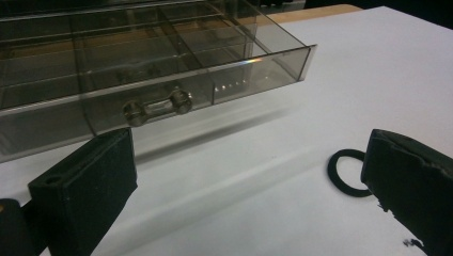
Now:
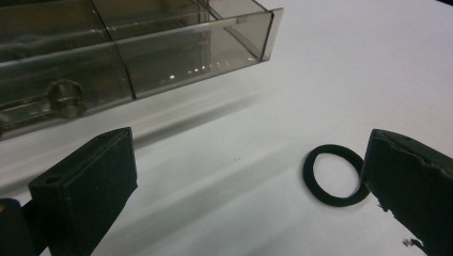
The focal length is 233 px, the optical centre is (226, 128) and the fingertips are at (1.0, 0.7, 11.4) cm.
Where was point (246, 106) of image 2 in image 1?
[279, 116]
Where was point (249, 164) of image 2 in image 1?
[283, 162]
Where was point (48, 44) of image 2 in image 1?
[146, 65]
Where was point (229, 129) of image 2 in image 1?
[266, 134]
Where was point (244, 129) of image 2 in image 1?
[278, 134]
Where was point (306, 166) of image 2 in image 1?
[330, 165]
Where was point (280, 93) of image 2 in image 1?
[307, 107]
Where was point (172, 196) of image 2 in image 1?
[216, 185]
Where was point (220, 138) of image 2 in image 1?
[259, 140]
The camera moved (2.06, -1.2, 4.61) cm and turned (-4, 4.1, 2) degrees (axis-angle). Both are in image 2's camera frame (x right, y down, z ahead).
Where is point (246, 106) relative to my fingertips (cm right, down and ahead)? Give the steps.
Same point in image 1: (279, 116)
Lens distortion: small
With the camera's turn undone = (279, 116) rotated by (4, -4.1, -2) degrees = (261, 98)
Parallax in x = 261 - 246 = 15 px
Pixels from centre = 261 - 226 = 35 px
Depth = (focal length * move right - pixels from centre * move ahead) / parallax = (233 * 2.06 - 35 * 4.61) / 15 = (479.98 - 161.35) / 15 = 318.63 / 15 = 21.2 cm
Right of the camera = (x - centre x) * depth / focal length = (246 - 226) * 21.2 / 233 = 1.8 cm
Down from the camera = (y - centre y) * depth / focal length = (106 - 128) * 21.2 / 233 = -2.0 cm
Offset = (right, down, depth) - fingertips = (1.8, -2.0, 21.2) - (1.0, 0.7, 11.4) = (0.8, -2.7, 9.8) cm
If I closed now, would that point be between the fingertips? no
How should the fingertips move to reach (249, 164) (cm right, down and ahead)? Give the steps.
Same point in image 1: (283, 162)
Lens distortion: small
With the camera's turn undone = (283, 162) rotated by (4, -4.1, -2) degrees = (266, 143)
Parallax in y = 143 - 164 = -21 px
Pixels from centre = 143 - 128 = 15 px
Depth = (focal length * move down - pixels from centre * move ahead) / parallax = (233 * (-1.2) - 15 * 4.61) / (-21) = (-279.6 - 69.15) / (-21) = -348.75 / (-21) = 16.6 cm
Right of the camera = (x - centre x) * depth / focal length = (249 - 226) * 16.6 / 233 = 1.6 cm
Down from the camera = (y - centre y) * depth / focal length = (164 - 128) * 16.6 / 233 = 2.6 cm
Offset = (right, down, depth) - fingertips = (1.6, 2.6, 16.6) - (1.0, 0.7, 11.4) = (0.6, 1.9, 5.2) cm
If I closed now, would that point be between the fingertips? no
